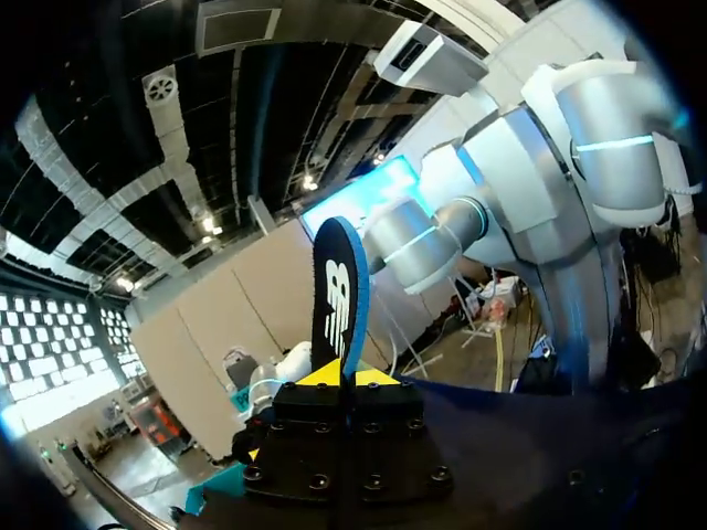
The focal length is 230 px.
Q1. Is the spot at pixel (x=391, y=305) more remote from the camera than the spot at pixel (x=256, y=308)?
A1. Yep.

Q2. What depth does the camera see the spot at pixel (x=434, y=334) at? Round it.
A2. Maybe 255 centimeters.

Q3. how far is it the spot at pixel (x=391, y=305) to the spot at pixel (x=479, y=306)
Round it.
A3. Straight line: 99 centimeters.

Q4. What is the distance between the camera and the spot at pixel (x=479, y=306)? Round it.
A4. The depth is 225 centimeters.

Q5. Depth reading at the spot at pixel (x=282, y=257)? Round it.
A5. I'd estimate 214 centimeters.

Q6. From this vantage point, how far off is the spot at pixel (x=253, y=354)? Round it.
A6. Depth: 197 centimeters.

Q7. How far is the spot at pixel (x=282, y=257) away from the spot at pixel (x=253, y=354)? Round it.
A7. Estimated: 97 centimeters.

